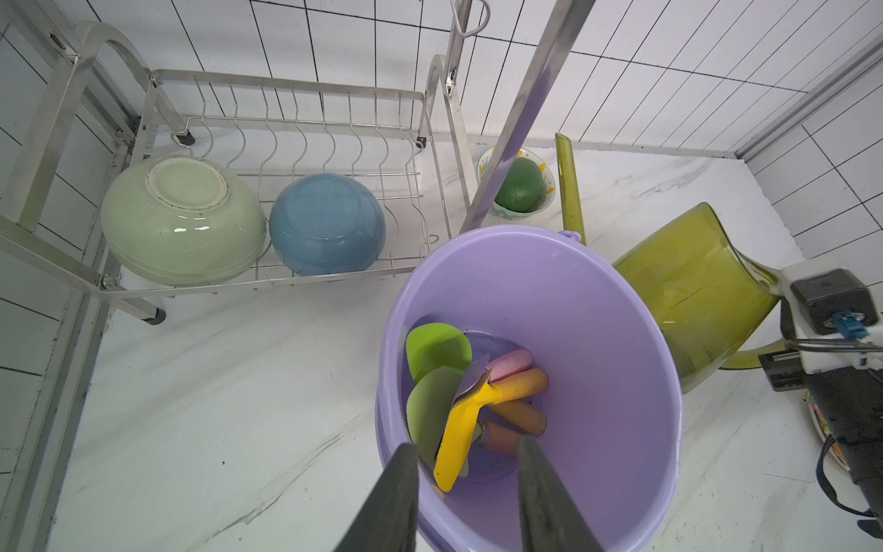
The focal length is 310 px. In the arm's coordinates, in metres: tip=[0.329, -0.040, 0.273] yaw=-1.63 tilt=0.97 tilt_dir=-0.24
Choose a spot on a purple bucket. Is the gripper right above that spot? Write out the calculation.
Purple bucket: pixel (513, 282)
Going straight down, the gripper lands at: (394, 450)
Gap right in the image ≈ 0.074 m
Gap up in the image ≈ 0.113 m
Image right, in the arm's axes = (cos(yaw), sin(yaw)) = (cos(-1.63), sin(-1.63)) = (-0.059, -0.998)
Image up, in the arm's axes = (-sin(yaw), cos(yaw)) = (0.998, -0.059)
Move = gap right × image right + gap up × image up = 0.074 × (-0.059, -0.998) + 0.113 × (0.998, -0.059) = (0.108, -0.081) m
Goal = tip + move = (0.329, -0.040) + (0.108, -0.081) = (0.437, -0.121) m
Length of the move = √(0.108² + (-0.081)²) = 0.135 m
Lined up (within 0.02 m)? 0.135 ≥ 0.02, so no
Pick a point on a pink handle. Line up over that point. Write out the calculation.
Pink handle: pixel (513, 363)
Going straight down, the gripper lands at: (394, 450)
Gap right in the image ≈ 0.088 m
Gap up in the image ≈ 0.061 m
Image right, in the arm's axes = (cos(yaw), sin(yaw)) = (cos(-1.63), sin(-1.63)) = (-0.059, -0.998)
Image up, in the arm's axes = (-sin(yaw), cos(yaw)) = (0.998, -0.059)
Move = gap right × image right + gap up × image up = 0.088 × (-0.059, -0.998) + 0.061 × (0.998, -0.059) = (0.056, -0.091) m
Goal = tip + move = (0.329, -0.040) + (0.056, -0.091) = (0.385, -0.131) m
Length of the move = √(0.056² + (-0.091)²) = 0.107 m
Lined up before the move (within 0.02 m)? 0.107 ≥ 0.02, so no
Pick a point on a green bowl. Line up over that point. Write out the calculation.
Green bowl: pixel (182, 215)
Going straight down, the gripper lands at: (394, 450)
Gap right in the image ≈ -0.183 m
Gap up in the image ≈ 0.150 m
Image right, in the arm's axes = (cos(yaw), sin(yaw)) = (cos(-1.63), sin(-1.63)) = (-0.059, -0.998)
Image up, in the arm's axes = (-sin(yaw), cos(yaw)) = (0.998, -0.059)
Move = gap right × image right + gap up × image up = -0.183 × (-0.059, -0.998) + 0.150 × (0.998, -0.059) = (0.160, 0.174) m
Goal = tip + move = (0.329, -0.040) + (0.160, 0.174) = (0.489, 0.134) m
Length of the move = √(0.160² + 0.174²) = 0.236 m
Lined up before the move (within 0.02 m)? 0.236 ≥ 0.02, so no
